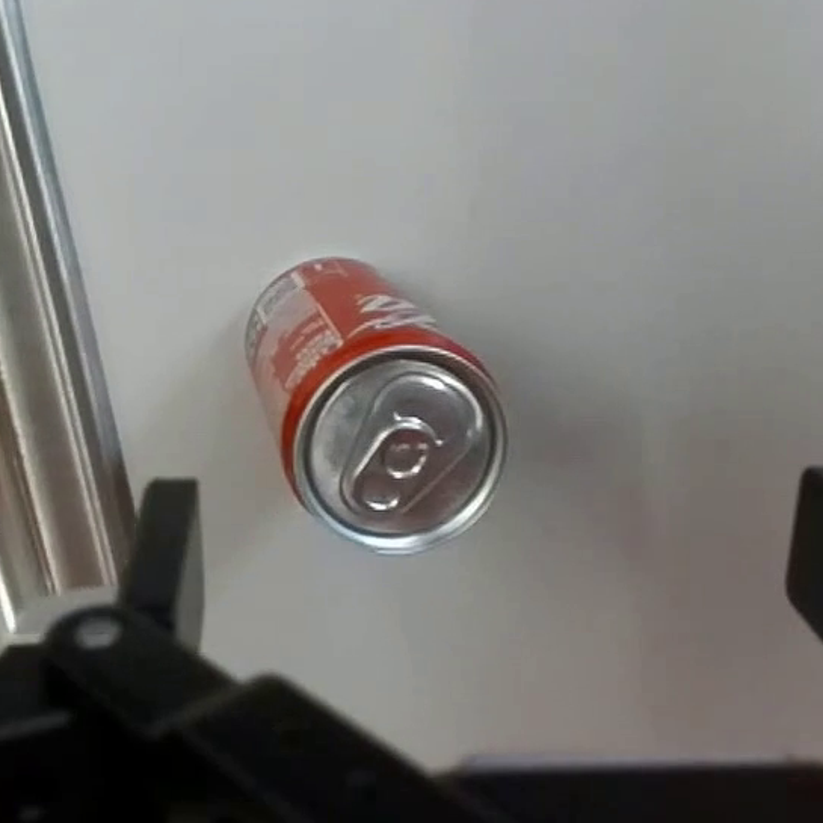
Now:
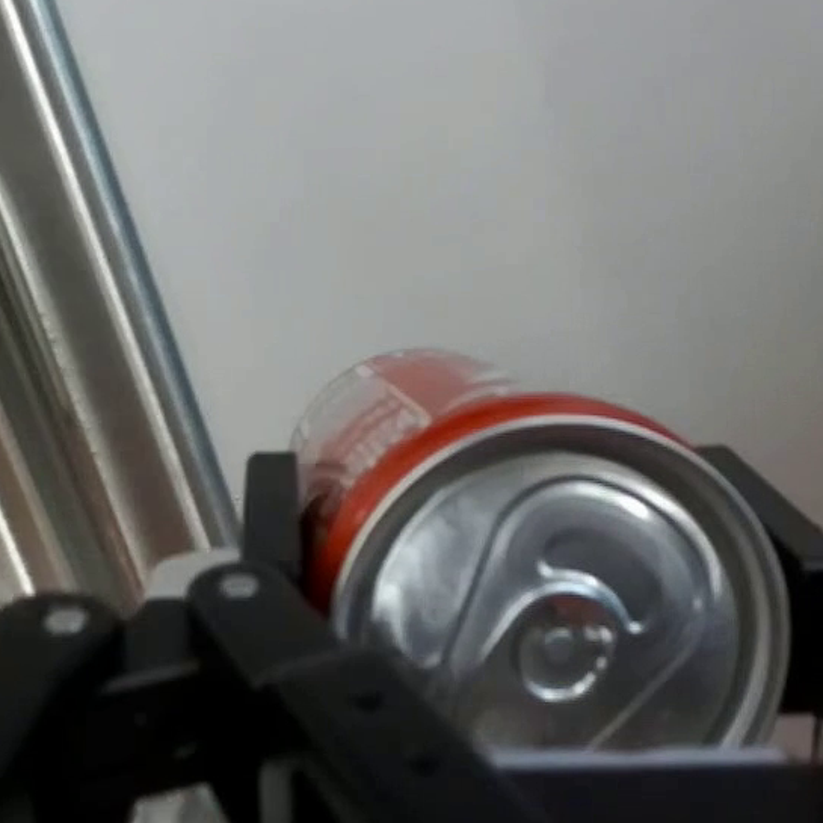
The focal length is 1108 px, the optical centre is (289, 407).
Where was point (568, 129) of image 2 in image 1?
[486, 235]
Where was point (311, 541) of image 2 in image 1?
moved
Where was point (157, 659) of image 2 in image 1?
on the gripper
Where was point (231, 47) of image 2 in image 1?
[185, 130]
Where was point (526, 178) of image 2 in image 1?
[440, 273]
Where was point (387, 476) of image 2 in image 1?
moved
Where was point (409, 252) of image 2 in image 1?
hidden
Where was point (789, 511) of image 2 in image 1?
on the gripper
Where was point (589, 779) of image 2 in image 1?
on the gripper
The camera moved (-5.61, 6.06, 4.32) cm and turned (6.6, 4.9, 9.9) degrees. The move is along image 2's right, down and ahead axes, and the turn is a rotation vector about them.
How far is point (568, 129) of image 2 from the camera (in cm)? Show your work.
In image 1: (486, 235)
Lens distortion: small
With the camera's turn undone = (486, 235) rotated by (-6.6, -4.9, -9.9) degrees = (367, 342)
Shift in y = 342 − 129 = 213 px
Pixels from centre = 342 − 407 = -65 px
Depth = (focal length × move down − pixels from centre × move ahead) ÷ shift = (1108 × 6.06 − (-65) × 4.32) ÷ 213 = (6714.48 − (-280.8)) ÷ 213 = 6995.28 ÷ 213 = 32.8 cm
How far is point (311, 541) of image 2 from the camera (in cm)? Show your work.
In image 1: it moved, so can't triangulate
Depth by eye ≈ 15.0 cm
